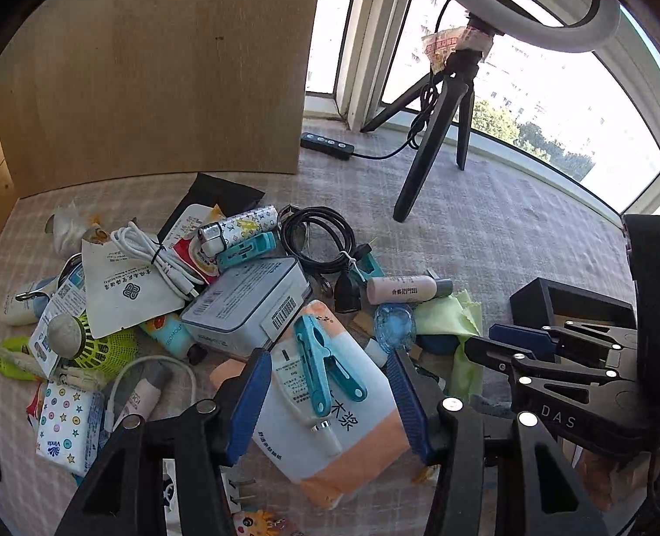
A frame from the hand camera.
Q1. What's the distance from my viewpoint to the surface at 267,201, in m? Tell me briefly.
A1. The surface at 267,201 lies at roughly 0.255 m from the camera.

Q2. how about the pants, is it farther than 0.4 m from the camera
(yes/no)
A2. The camera can't see the pants from here.

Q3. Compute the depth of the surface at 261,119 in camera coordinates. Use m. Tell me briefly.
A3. The estimated depth of the surface at 261,119 from the camera is 0.228 m.

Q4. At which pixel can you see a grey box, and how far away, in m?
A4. 248,310, 0.133 m

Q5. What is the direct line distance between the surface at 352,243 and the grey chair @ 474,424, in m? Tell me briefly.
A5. I can't answer that: there isn't a grey chair in the photo.

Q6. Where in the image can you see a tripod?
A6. 436,127

